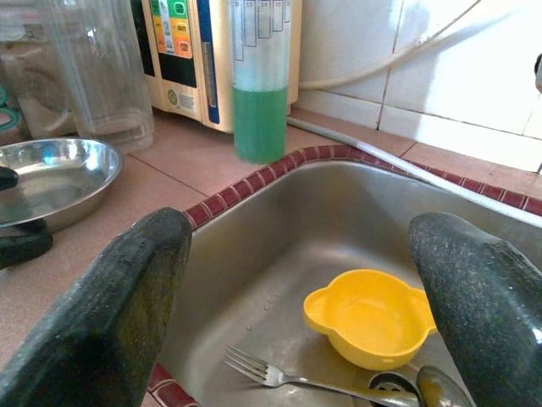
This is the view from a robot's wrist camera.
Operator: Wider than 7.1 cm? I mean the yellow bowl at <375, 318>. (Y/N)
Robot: Y
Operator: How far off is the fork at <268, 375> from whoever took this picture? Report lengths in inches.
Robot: 13.5 in
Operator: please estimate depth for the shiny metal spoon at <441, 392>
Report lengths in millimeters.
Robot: 323 mm
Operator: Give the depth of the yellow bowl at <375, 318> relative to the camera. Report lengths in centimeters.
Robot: 37.5 cm
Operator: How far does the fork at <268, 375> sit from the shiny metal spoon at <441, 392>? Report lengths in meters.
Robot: 0.167 m
